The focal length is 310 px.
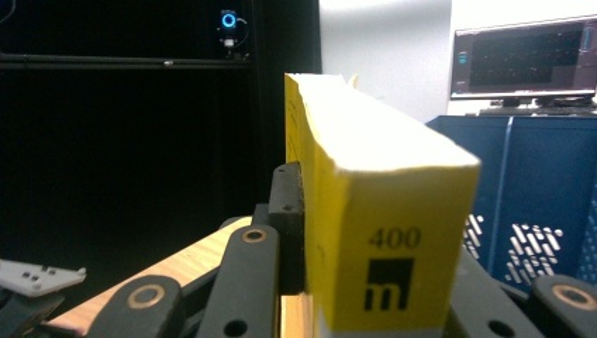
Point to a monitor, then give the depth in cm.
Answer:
(523, 59), 148.4 cm

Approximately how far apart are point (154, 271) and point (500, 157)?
60.3cm

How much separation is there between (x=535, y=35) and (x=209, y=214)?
1.849 meters

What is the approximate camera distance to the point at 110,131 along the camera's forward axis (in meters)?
1.177

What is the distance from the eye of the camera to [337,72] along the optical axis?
1941 millimetres

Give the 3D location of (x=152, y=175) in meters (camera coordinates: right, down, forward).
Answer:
(-0.643, 0.030, 1.351)

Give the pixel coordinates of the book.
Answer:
(380, 161)

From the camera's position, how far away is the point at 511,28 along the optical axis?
1.470 metres

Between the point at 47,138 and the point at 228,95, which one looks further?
the point at 228,95

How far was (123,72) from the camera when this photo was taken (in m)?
1.172

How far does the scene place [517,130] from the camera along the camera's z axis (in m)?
0.361

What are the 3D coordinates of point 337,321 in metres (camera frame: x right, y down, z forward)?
(0.006, 0.025, 0.049)

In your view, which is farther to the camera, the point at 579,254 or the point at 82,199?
the point at 82,199

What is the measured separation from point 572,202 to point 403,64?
1533mm

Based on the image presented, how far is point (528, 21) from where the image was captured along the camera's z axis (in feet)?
4.723

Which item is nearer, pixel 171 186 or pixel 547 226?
pixel 547 226

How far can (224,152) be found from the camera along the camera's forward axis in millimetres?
1707

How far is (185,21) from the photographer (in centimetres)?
137.4

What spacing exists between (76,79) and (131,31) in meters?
0.276
